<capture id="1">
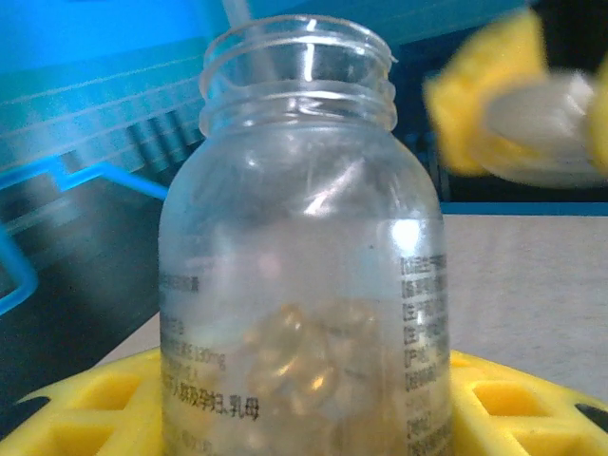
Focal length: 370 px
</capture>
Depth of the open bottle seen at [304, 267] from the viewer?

4.9 centimeters

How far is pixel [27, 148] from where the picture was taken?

47.7 centimeters

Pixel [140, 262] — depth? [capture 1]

61.0 centimeters

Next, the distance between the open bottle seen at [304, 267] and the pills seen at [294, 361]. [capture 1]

1.2 centimeters

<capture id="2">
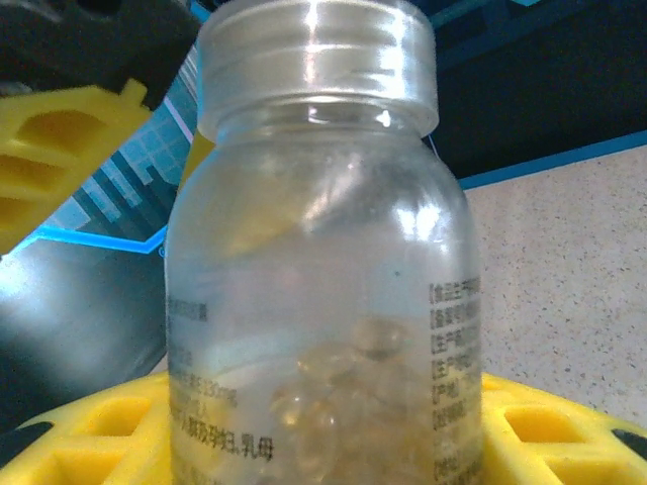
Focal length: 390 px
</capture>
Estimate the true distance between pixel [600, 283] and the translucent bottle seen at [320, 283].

36.7 centimeters

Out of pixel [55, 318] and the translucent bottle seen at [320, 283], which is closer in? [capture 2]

the translucent bottle seen at [320, 283]

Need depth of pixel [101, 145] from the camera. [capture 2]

6.6 centimeters

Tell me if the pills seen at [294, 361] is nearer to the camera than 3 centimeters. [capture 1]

no

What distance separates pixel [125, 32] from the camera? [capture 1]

57.7 centimeters

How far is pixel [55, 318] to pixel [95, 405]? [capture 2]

54.8 centimeters

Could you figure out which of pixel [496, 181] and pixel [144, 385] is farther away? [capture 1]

pixel [496, 181]

